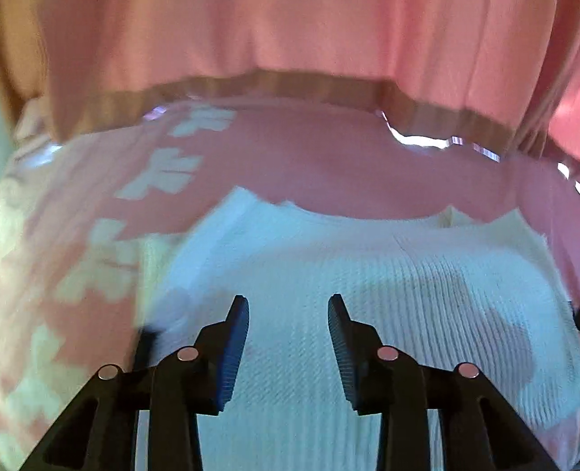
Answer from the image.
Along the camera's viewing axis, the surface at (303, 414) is 14.7 cm out.
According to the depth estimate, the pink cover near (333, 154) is 36.0 cm from the camera.
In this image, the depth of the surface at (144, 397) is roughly 6.4 cm.
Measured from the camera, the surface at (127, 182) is 30.2 cm away.
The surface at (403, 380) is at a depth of 6.6 cm.
